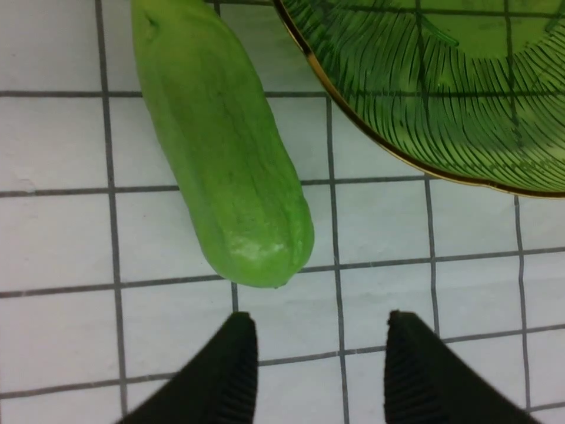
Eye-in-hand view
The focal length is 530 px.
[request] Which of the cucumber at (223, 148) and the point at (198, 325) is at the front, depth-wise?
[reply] The cucumber at (223, 148)
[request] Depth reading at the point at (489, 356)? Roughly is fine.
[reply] 26 cm
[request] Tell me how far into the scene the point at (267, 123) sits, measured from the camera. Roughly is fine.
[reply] 20 cm
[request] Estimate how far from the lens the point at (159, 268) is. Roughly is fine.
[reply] 23 cm
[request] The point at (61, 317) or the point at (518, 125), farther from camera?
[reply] The point at (518, 125)
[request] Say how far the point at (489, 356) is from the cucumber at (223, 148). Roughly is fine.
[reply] 17 cm
